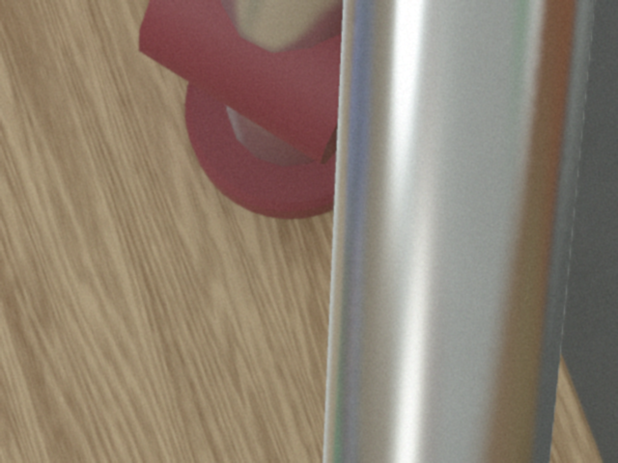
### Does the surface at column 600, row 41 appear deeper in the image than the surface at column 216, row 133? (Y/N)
Y.

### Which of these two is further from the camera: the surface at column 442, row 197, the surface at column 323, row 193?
The surface at column 323, row 193.

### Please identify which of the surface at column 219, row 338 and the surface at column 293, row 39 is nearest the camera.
The surface at column 293, row 39.

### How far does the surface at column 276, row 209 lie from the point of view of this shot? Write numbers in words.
Seventy-eight centimetres.

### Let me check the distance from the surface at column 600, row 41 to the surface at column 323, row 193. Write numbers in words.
Eighty-six centimetres.

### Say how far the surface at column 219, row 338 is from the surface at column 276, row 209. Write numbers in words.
Eight centimetres.

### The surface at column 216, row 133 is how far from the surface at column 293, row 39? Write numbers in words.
Twenty centimetres.

